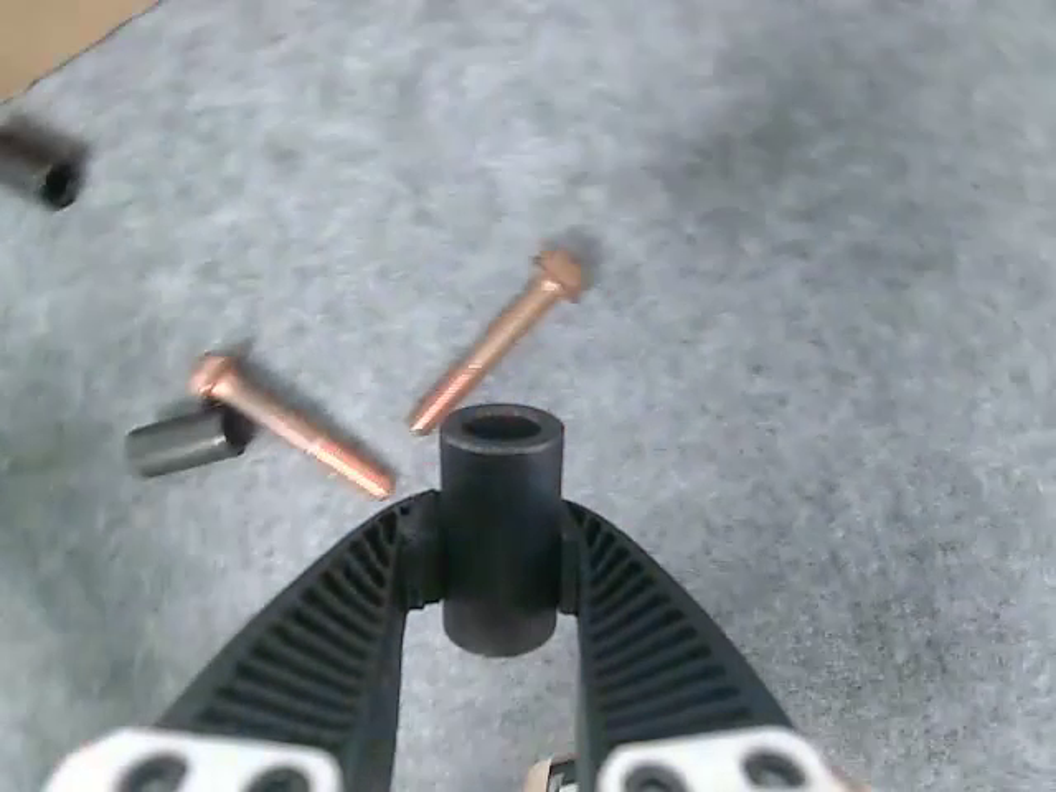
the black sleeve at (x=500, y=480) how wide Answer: 0.019 meters.
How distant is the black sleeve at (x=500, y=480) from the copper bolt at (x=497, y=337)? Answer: 0.137 meters.
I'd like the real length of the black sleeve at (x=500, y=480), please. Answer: 0.040 meters.
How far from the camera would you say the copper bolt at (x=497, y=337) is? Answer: 0.238 meters.
